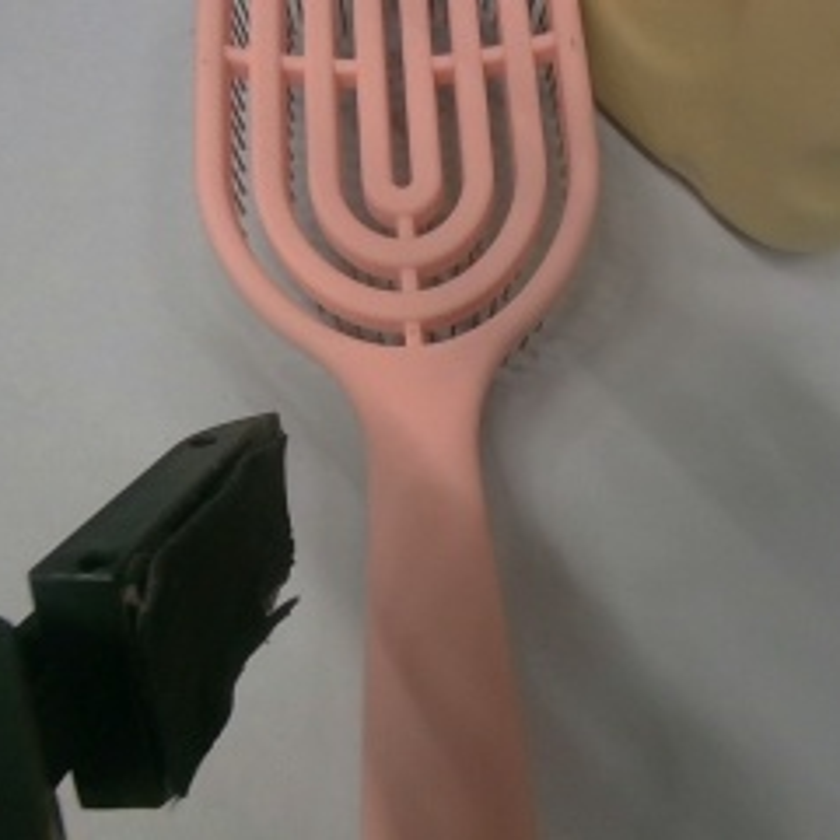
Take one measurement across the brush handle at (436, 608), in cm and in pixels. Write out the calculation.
Physical size ≈ 2.2 cm
Endpoints: (370, 609), (503, 608)
Size in the image = sqrt((503 - 370)^2 + (609 - 608)^2) = 133 px
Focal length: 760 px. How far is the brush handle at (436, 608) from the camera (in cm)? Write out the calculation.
Distance from the camera = focal length * physical size / size in the image = 760 * 2.2 / 133 = 12.6 cm
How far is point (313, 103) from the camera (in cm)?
14.1
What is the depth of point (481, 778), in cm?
11.6
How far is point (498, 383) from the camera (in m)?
0.163
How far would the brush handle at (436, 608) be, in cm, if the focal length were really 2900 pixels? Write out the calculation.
Distance from the camera = focal length * physical size / size in the image = 2900 * 2.2 / 133 = 48.0 cm
